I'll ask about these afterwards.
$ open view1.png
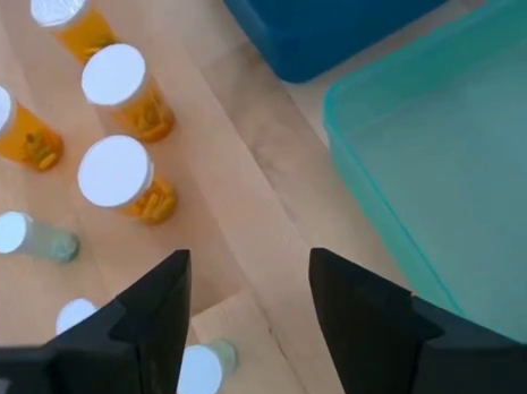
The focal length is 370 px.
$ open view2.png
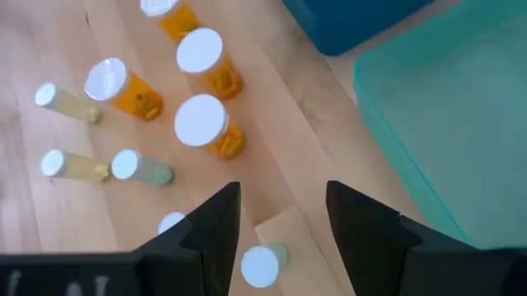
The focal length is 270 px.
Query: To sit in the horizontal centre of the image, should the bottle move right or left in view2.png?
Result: right
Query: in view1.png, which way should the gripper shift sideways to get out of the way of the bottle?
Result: right
